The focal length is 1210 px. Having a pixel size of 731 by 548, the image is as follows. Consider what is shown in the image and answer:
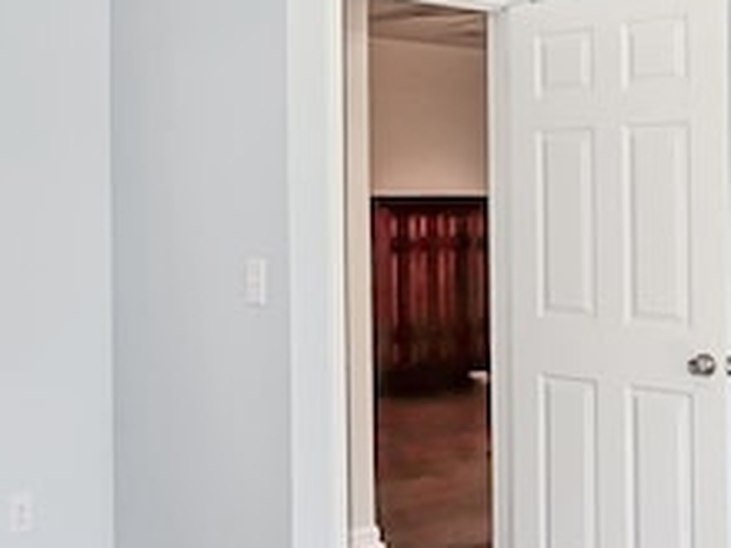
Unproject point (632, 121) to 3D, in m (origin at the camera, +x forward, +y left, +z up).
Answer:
(3.45, -0.74, 0.43)

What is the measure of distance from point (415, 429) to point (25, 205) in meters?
3.94

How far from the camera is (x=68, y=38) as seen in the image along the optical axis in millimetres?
3799

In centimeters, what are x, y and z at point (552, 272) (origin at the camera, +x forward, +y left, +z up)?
(368, -55, 1)

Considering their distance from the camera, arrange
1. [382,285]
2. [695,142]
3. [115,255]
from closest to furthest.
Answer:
[695,142], [115,255], [382,285]

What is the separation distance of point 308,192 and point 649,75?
0.99 meters

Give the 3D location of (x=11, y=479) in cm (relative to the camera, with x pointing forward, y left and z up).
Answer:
(373, 111, -64)

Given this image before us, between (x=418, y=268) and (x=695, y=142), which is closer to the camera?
(x=695, y=142)

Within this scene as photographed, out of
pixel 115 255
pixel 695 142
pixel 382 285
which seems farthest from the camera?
pixel 382 285

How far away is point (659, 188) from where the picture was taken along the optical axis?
3.40 m

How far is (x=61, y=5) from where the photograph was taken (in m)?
3.78

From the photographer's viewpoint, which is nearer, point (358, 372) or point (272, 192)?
point (272, 192)

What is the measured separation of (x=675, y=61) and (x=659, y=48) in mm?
67

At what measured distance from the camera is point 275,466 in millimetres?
3357

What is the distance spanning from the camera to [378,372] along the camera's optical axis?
8375 millimetres

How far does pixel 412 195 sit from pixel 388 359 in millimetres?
1169

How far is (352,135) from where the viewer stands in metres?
4.39

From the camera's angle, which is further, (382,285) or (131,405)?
(382,285)

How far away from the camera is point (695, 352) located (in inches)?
131

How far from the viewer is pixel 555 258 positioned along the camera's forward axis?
3.66 m

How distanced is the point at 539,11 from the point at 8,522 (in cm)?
227

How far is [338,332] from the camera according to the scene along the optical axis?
11.2 ft

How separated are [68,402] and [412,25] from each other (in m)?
4.20
